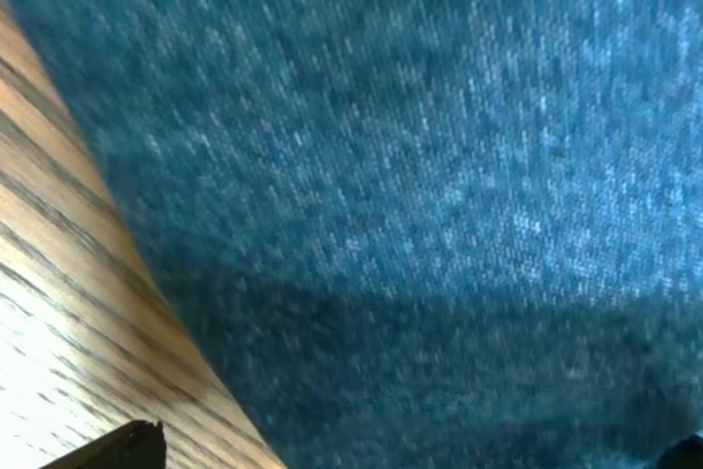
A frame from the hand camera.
Estimate how far the blue cloth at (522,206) sits to the left or right of the gripper tips. Give it in cm.
Answer: right by 2
In the robot's wrist image, does the tool tip move up or down to aim at the blue cloth?
Answer: up
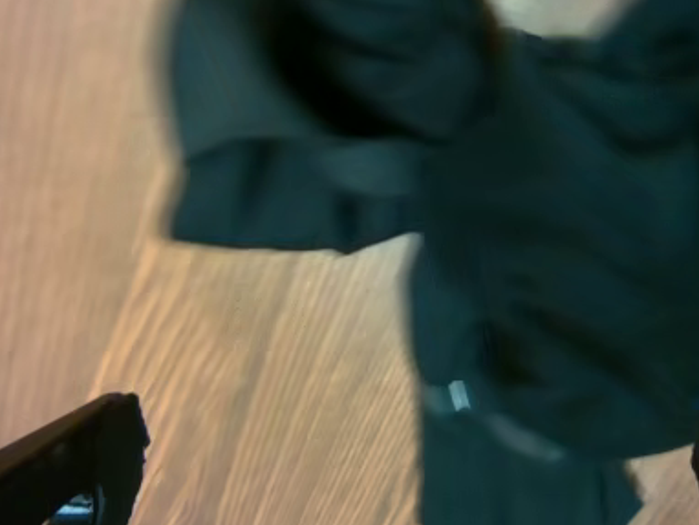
Estimate how far the black cloth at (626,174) sits to the left or right of the gripper tips. Give it in cm.
Answer: right by 8
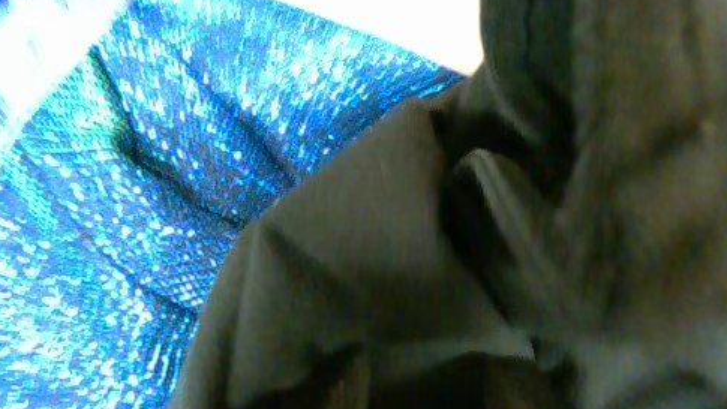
Estimate how far the blue cloth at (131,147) sits to the left or right of the gripper tips. Give it in cm.
Answer: left by 8
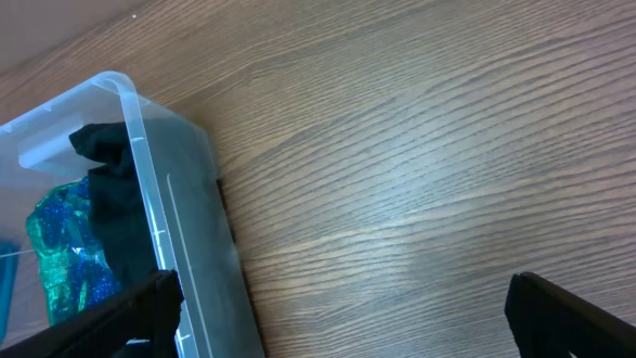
Estimate how far the black cloth at (100,140) sits to the left or right of the gripper tips. Give it in cm.
Answer: left by 24
